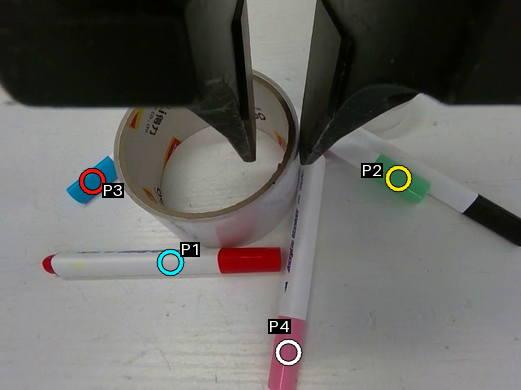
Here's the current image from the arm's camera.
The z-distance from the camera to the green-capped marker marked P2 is 0.164 metres.
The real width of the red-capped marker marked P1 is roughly 0.014 metres.
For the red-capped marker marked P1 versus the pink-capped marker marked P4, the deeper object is the red-capped marker.
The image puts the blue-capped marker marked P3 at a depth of 0.184 metres.
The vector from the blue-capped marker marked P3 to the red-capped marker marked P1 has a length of 0.070 metres.
